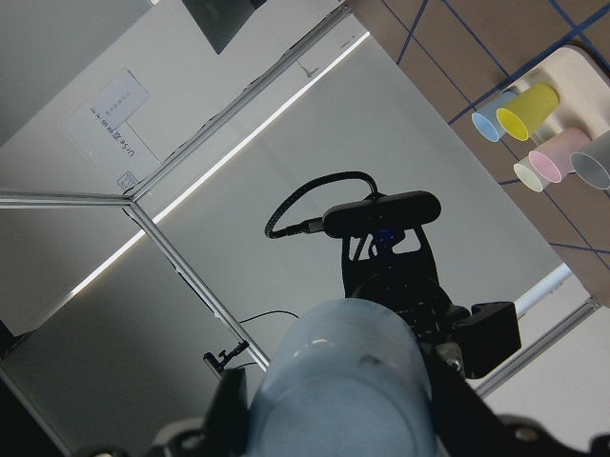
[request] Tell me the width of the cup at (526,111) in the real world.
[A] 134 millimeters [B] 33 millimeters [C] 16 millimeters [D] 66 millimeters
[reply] D
